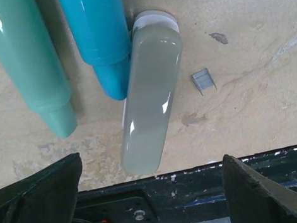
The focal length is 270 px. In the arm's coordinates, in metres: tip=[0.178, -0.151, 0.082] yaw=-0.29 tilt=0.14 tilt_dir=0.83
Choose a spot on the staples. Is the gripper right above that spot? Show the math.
Staples: at (202, 81)
Spot straight below the gripper: (150, 123)
Offset right in the picture: about 0.041 m
Offset up in the picture: about -0.001 m
Picture right, in the arm's axes = (cos(yaw), sin(yaw)) = (cos(-0.29), sin(-0.29)) = (0.958, -0.286)
Picture up, in the arm's axes = (-sin(yaw), cos(yaw)) = (0.286, 0.958)
Move = offset right * picture right + offset up * picture up = 0.041 * (0.958, -0.286) + (-0.001) * (0.286, 0.958) = (0.039, -0.013) m
New position = tip + move = (0.178, -0.151) + (0.039, -0.013) = (0.217, -0.164) m
Length of the move = sqrt(0.039^2 + (-0.013)^2) = 0.041 m
Lined up (within 0.02 m)? 0.041 >= 0.02, so no
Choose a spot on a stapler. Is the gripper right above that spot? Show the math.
Stapler: at (150, 97)
Spot straight below the gripper: (150, 123)
Offset right in the picture: about 0.001 m
Offset up in the picture: about 0.018 m
Picture right, in the arm's axes = (cos(yaw), sin(yaw)) = (cos(-0.29), sin(-0.29)) = (0.958, -0.286)
Picture up, in the arm's axes = (-sin(yaw), cos(yaw)) = (0.286, 0.958)
Move = offset right * picture right + offset up * picture up = 0.001 * (0.958, -0.286) + 0.018 * (0.286, 0.958) = (0.006, 0.017) m
New position = tip + move = (0.178, -0.151) + (0.006, 0.017) = (0.184, -0.134) m
Length of the move = sqrt(0.006^2 + 0.017^2) = 0.018 m
Lined up (within 0.02 m)? 0.018 < 0.02, so yes
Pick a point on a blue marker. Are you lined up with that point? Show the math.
Blue marker: at (91, 18)
Spot straight below the gripper: (150, 123)
Offset right in the picture: about -0.029 m
Offset up in the picture: about 0.061 m
Picture right, in the arm's axes = (cos(yaw), sin(yaw)) = (cos(-0.29), sin(-0.29)) = (0.958, -0.286)
Picture up, in the arm's axes = (-sin(yaw), cos(yaw)) = (0.286, 0.958)
Move = offset right * picture right + offset up * picture up = -0.029 * (0.958, -0.286) + 0.061 * (0.286, 0.958) = (-0.010, 0.067) m
New position = tip + move = (0.178, -0.151) + (-0.010, 0.067) = (0.168, -0.084) m
Length of the move = sqrt((-0.010)^2 + 0.067^2) = 0.068 m
Lined up (within 0.02 m)? 0.068 >= 0.02, so no
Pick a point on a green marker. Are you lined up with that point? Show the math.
Green marker: at (8, 44)
Spot straight below the gripper: (150, 123)
Offset right in the picture: about -0.076 m
Offset up in the picture: about 0.047 m
Picture right, in the arm's axes = (cos(yaw), sin(yaw)) = (cos(-0.29), sin(-0.29)) = (0.958, -0.286)
Picture up, in the arm's axes = (-sin(yaw), cos(yaw)) = (0.286, 0.958)
Move = offset right * picture right + offset up * picture up = -0.076 * (0.958, -0.286) + 0.047 * (0.286, 0.958) = (-0.059, 0.067) m
New position = tip + move = (0.178, -0.151) + (-0.059, 0.067) = (0.119, -0.084) m
Length of the move = sqrt((-0.059)^2 + 0.067^2) = 0.089 m
Lined up (within 0.02 m)? 0.089 >= 0.02, so no
